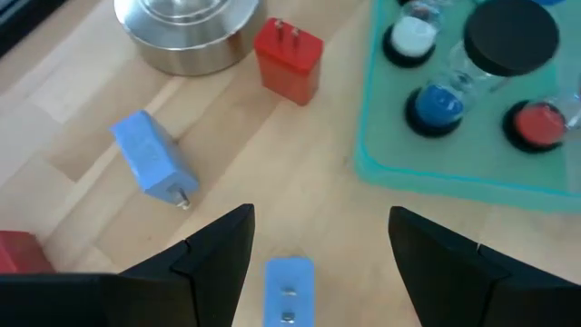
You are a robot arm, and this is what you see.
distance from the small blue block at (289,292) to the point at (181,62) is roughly 20.0 cm
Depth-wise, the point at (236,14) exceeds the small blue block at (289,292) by 8.0 cm.
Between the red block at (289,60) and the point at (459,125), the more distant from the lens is the point at (459,125).
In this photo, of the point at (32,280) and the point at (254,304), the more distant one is the point at (254,304).
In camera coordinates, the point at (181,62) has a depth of 24.5 cm.
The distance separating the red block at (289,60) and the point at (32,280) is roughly 19.2 cm.
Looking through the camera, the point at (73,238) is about 22.6 cm away.
